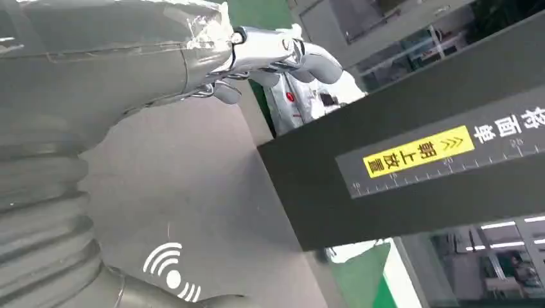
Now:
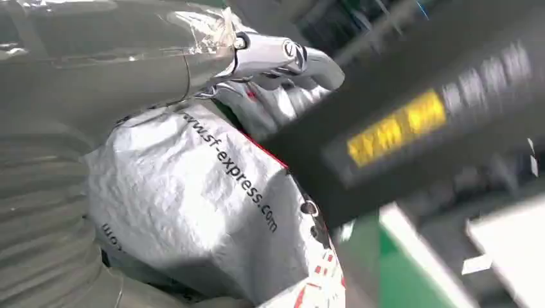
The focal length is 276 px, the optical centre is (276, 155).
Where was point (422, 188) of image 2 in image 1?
[433, 222]
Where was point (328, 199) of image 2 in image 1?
[330, 208]
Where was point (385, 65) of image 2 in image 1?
[420, 77]
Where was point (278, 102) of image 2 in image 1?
[312, 109]
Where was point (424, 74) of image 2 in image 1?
[459, 94]
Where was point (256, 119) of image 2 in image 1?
[287, 119]
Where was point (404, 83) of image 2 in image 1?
[436, 100]
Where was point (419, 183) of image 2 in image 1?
[431, 215]
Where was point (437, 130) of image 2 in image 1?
[462, 158]
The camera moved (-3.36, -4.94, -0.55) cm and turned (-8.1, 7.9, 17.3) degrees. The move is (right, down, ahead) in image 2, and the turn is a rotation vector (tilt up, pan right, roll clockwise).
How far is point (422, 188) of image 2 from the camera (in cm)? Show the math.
Same point in image 1: (433, 222)
Lens distortion: small
With the camera's turn undone = (433, 222) rotated by (8.1, -7.9, -17.3) degrees = (391, 139)
Parallax in y = 139 - 188 = -49 px
Pixels from centre = 139 - 155 = -16 px
Depth = (focal length · move down - pixels from centre · move ahead) / parallax = (276 · (-4.94) - (-16) · (-0.55)) / (-49) = (-1363.44 - 8.8) / (-49) = -1372.24 / (-49) = 28.0 cm
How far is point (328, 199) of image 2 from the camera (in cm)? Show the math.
Same point in image 1: (330, 208)
Lens distortion: small
With the camera's turn undone = (330, 208) rotated by (8.1, -7.9, -17.3) degrees = (298, 156)
Parallax in y = 156 - 199 = -43 px
Pixels from centre = 156 - 155 = 1 px
Depth = (focal length · move down - pixels from centre · move ahead) / parallax = (276 · (-4.94) - 1 · (-0.55)) / (-43) = (-1363.44 - (-0.55)) / (-43) = -1362.89 / (-43) = 31.7 cm
